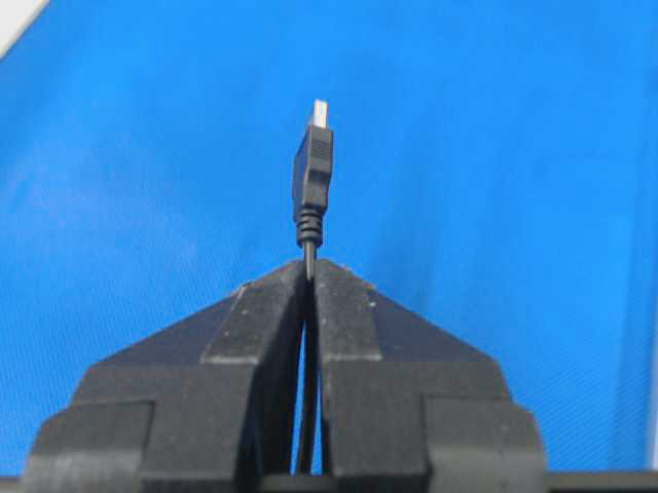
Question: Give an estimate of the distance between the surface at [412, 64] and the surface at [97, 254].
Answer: Approximately 14.3 cm

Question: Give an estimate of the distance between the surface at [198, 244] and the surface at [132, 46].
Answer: Approximately 10.6 cm

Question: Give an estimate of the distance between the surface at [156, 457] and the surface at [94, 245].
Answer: Approximately 18.3 cm

